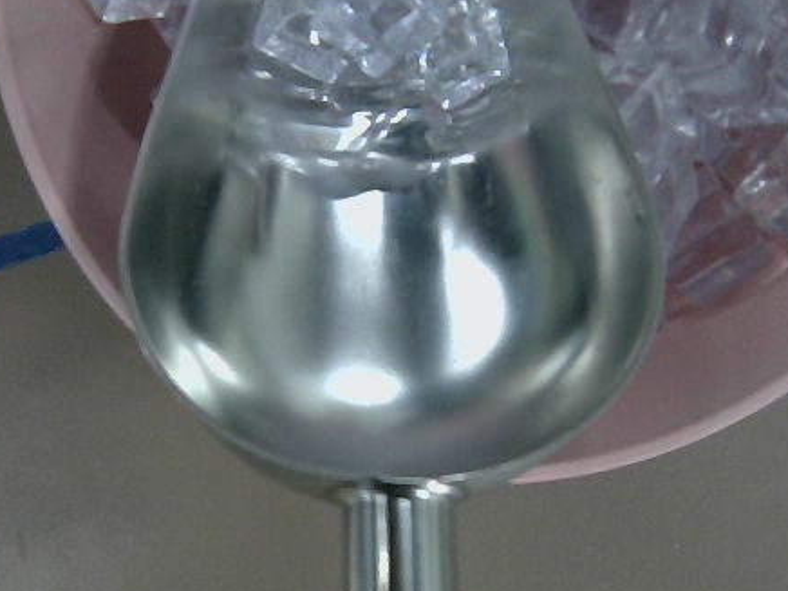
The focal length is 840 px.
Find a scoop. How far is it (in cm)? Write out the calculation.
Position in the image: (398, 311)
Endpoints: (180, 394), (630, 377)
Apparent size = √((630 − 180)² + (394 − 377)²) = 450 px
Physical size ≈ 7.8 cm
Depth = focal length × physical size / apparent size = 840 × 7.8 / 450 = 14.6 cm
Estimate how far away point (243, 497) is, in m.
0.278
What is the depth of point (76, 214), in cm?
17.9
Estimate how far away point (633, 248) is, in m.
0.149
